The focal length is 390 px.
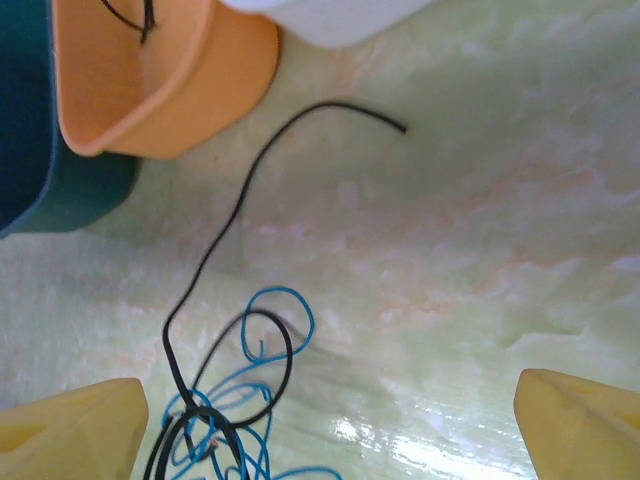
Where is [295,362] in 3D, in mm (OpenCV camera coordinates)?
(-15, 69, 219)

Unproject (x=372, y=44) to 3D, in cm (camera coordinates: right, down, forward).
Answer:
(2.6, -10.2, 20.2)

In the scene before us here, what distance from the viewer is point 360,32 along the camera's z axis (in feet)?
0.615

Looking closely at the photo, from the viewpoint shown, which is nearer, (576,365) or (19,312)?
(576,365)

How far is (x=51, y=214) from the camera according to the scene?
30.1cm

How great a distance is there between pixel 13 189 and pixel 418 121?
0.390 m

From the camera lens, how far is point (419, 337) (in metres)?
0.179

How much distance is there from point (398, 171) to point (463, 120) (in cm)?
3.7

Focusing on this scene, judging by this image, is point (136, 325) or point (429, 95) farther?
point (136, 325)

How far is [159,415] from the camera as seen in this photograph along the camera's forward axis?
0.289 m

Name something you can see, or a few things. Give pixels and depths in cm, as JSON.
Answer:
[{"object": "orange bin", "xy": [160, 90], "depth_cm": 19.5}, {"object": "pale green table", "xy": [480, 200], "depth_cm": 16.7}]

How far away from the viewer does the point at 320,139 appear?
0.715 feet

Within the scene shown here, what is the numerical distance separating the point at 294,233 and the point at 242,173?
6.0 centimetres

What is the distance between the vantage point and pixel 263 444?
9.03 inches

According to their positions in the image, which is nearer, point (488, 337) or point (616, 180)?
point (616, 180)

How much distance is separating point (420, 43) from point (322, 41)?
0.159 ft

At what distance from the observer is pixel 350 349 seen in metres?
0.200

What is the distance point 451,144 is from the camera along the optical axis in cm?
17.6
